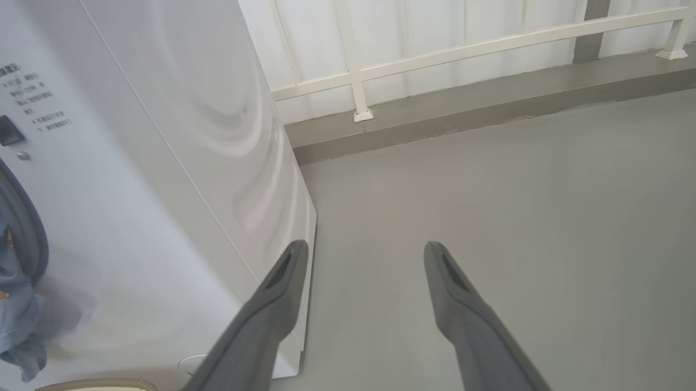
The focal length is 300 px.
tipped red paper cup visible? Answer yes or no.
No.
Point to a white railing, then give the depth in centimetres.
x=484, y=46, 108.3 cm
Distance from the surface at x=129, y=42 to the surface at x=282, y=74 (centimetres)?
94.8 cm.
